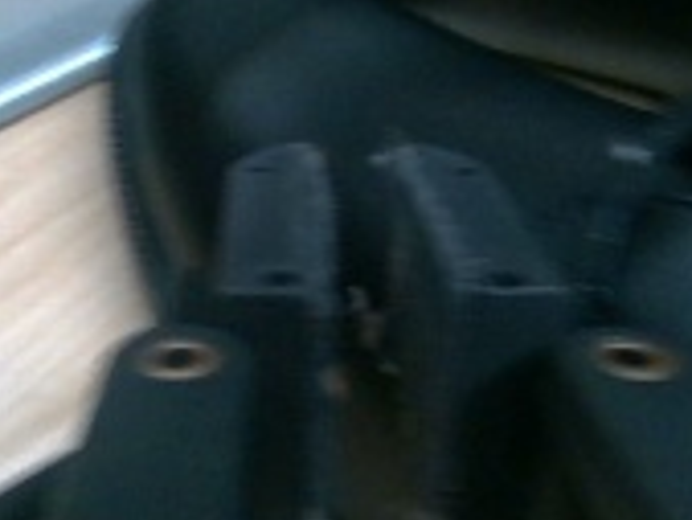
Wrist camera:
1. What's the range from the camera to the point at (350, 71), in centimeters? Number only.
18.4
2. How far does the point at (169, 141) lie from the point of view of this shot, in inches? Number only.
7.1
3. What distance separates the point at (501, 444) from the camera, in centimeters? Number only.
8.3
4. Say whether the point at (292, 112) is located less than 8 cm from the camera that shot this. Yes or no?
no
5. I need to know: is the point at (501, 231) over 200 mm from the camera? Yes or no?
no
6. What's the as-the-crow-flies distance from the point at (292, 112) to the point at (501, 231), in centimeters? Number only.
9.4
